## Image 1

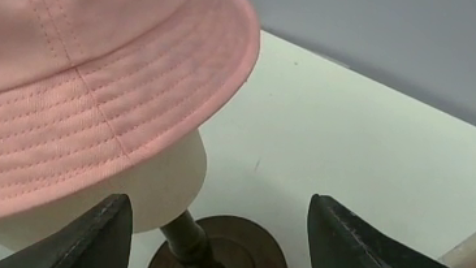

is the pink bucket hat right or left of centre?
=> Left
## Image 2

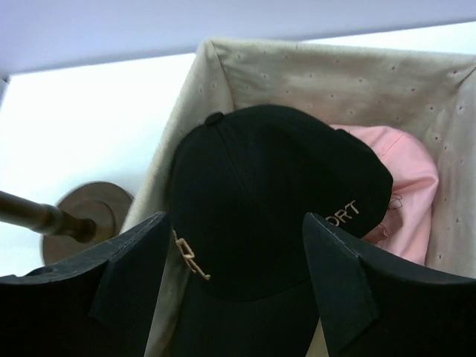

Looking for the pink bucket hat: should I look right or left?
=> Right
